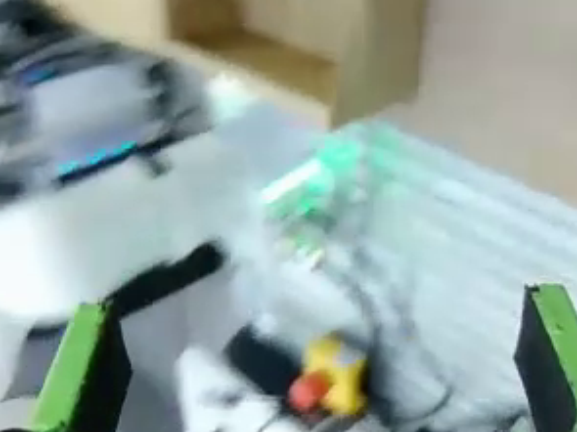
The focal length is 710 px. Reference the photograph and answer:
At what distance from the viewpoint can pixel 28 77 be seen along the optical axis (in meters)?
2.18

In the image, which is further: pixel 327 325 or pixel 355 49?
pixel 327 325

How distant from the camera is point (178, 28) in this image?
1.779ft

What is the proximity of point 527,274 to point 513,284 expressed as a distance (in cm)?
2.2

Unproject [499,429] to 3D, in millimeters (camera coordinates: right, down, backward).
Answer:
(228, 236, -735)

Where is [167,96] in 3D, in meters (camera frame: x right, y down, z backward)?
(-0.444, -0.432, -2.559)

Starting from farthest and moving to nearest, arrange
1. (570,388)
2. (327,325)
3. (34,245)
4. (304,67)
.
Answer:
(327,325), (34,245), (304,67), (570,388)

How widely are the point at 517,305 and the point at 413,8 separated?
358 millimetres

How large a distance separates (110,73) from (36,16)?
378 millimetres

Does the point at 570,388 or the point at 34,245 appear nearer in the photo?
the point at 570,388

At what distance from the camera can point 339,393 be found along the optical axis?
0.87 m

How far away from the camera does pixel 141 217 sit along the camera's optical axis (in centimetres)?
67.0

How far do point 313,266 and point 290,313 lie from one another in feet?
0.51

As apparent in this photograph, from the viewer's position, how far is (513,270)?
665 mm

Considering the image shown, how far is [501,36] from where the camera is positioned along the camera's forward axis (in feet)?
1.37

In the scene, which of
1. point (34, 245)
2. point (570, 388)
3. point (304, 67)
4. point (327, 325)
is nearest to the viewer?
point (570, 388)

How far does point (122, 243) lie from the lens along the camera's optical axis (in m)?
0.65

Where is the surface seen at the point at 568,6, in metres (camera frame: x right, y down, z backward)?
(0.161, -0.116, -0.374)

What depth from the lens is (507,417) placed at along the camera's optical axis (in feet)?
2.42

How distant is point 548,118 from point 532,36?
0.171 ft

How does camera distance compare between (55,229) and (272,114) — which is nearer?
(55,229)

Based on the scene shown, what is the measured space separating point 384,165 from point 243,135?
0.16m

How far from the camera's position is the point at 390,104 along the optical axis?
0.47 metres
